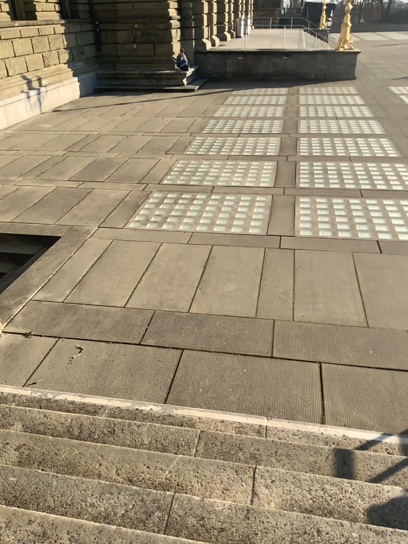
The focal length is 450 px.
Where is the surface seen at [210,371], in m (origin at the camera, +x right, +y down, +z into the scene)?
(0.07, 0.96, 4.06)

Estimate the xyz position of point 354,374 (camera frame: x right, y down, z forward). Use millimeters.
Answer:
(1345, 956, 3982)

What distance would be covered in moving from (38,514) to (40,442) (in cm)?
74

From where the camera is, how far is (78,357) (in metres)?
4.27

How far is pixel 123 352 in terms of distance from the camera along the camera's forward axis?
14.2 feet

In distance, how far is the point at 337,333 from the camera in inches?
179

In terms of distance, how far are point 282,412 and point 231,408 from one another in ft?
1.35

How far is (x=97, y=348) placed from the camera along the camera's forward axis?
4.39 metres

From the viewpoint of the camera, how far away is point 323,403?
3.68 m

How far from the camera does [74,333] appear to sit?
4613 mm

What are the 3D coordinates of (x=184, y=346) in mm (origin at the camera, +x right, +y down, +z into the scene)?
(-178, 785, 4395)

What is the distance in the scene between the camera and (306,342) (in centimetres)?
443

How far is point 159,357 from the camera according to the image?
426cm

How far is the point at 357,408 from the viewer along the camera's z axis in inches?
143
